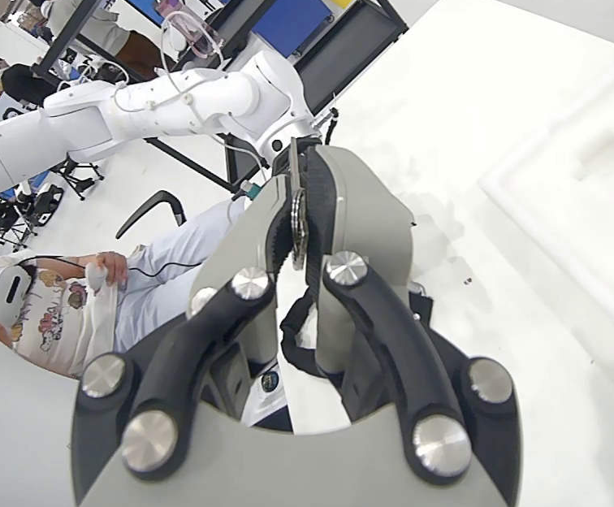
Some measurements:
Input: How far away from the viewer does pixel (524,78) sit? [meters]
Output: Approximately 0.476m.
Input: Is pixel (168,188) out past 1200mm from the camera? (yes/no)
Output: Yes.
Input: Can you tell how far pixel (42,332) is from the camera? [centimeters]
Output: Approximately 87.2cm.
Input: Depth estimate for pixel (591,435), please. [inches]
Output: Approximately 13.1in.
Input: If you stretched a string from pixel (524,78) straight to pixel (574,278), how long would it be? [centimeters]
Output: Approximately 29.3cm.
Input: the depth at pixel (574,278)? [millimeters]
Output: Approximately 346mm.
